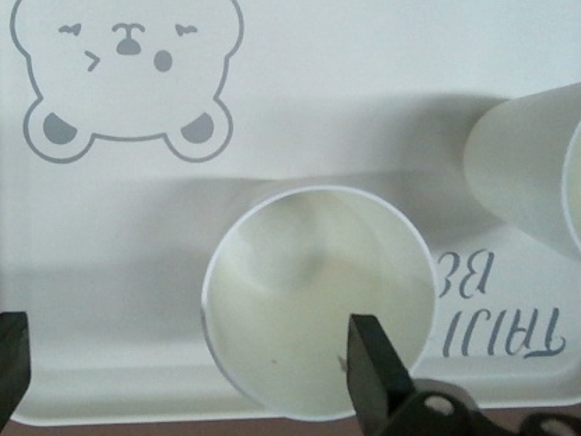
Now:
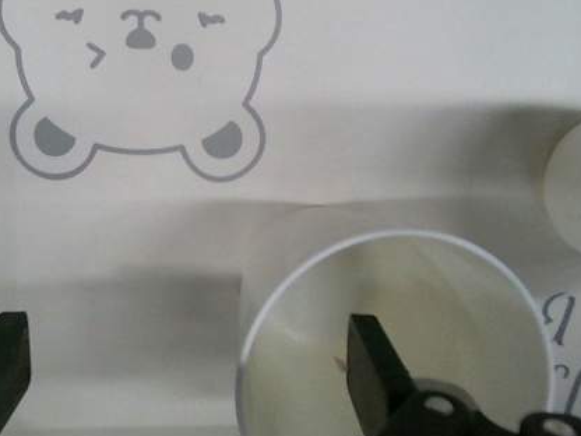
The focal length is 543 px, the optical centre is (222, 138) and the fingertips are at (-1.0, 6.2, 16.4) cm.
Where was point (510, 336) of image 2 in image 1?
[425, 288]
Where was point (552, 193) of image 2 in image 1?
[470, 166]
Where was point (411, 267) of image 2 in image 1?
[353, 230]
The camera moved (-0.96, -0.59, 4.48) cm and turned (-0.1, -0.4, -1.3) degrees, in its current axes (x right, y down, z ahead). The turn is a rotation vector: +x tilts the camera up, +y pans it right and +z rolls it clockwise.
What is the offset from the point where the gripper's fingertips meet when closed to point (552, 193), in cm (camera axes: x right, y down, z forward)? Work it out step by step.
Same point in image 1: (470, 166)
Lens distortion: small
Without the rotation = (470, 166) rotated by (0.1, 0.4, 1.3) degrees = (474, 171)
Parallax in x = 474 - 552 = -78 px
Pixels from centre = 474 - 222 = 252 px
Depth = (focal length · move right - pixels from centre · move ahead) / parallax = (543 · (-0.96) - 252 · 4.48) / (-78) = (-521.28 - 1128.96) / (-78) = -1650.24 / (-78) = 21.2 cm
Right of the camera = (x - centre x) · depth / focal length = (552 - 222) · 21.2 / 543 = 12.9 cm
Down from the camera = (y - centre y) · depth / focal length = (193 - 138) · 21.2 / 543 = 2.1 cm
From the fingertips = (right, down, depth) - fingertips = (12.9, 2.1, 21.2) - (-1.0, 6.2, 16.4) = (13.9, -4.1, 4.8) cm
Would the fingertips close on that exact spot? no
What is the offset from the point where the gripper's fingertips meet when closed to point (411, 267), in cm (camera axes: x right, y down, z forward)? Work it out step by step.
Same point in image 1: (353, 230)
Lens distortion: small
Without the rotation = (353, 230) rotated by (0.1, 0.4, 1.3) degrees = (355, 232)
Parallax in x = 355 - 411 = -56 px
Pixels from centre = 355 - 222 = 133 px
Depth = (focal length · move right - pixels from centre · move ahead) / parallax = (543 · (-0.96) - 133 · 4.48) / (-56) = (-521.28 - 595.84) / (-56) = -1117.12 / (-56) = 19.9 cm
Right of the camera = (x - centre x) · depth / focal length = (411 - 222) · 19.9 / 543 = 6.9 cm
Down from the camera = (y - centre y) · depth / focal length = (267 - 138) · 19.9 / 543 = 4.7 cm
From the fingertips = (right, down, depth) - fingertips = (6.9, 4.7, 19.9) - (-1.0, 6.2, 16.4) = (7.9, -1.5, 3.5) cm
Would the fingertips close on that exact spot? no
